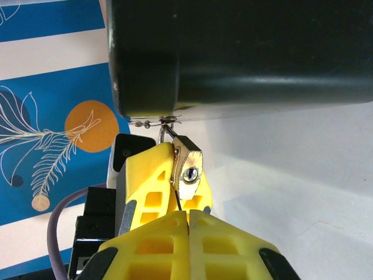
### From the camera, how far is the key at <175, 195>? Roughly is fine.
about 0.13 m

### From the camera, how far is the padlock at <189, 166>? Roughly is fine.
about 0.12 m

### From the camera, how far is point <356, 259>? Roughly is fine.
about 0.14 m

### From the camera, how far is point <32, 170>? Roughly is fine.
about 0.68 m

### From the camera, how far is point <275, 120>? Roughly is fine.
about 0.19 m

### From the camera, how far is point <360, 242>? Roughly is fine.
about 0.13 m

